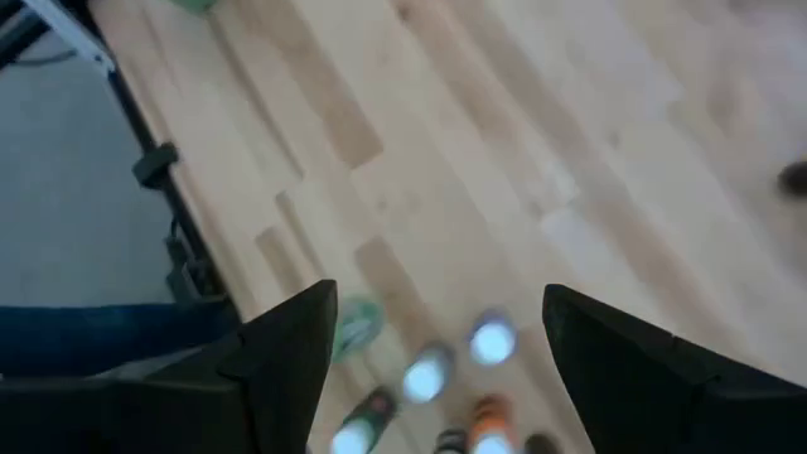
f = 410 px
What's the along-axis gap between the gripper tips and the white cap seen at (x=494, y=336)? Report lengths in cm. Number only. 15.6
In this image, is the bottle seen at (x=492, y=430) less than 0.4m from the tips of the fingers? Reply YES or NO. YES
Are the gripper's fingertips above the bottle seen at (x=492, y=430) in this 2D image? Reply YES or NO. YES
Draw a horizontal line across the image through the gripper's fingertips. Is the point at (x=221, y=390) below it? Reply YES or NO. YES
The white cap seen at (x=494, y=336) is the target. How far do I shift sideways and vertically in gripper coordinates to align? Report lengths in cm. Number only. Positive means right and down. (5.5, 12.2)
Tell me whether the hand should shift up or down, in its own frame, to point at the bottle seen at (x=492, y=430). down
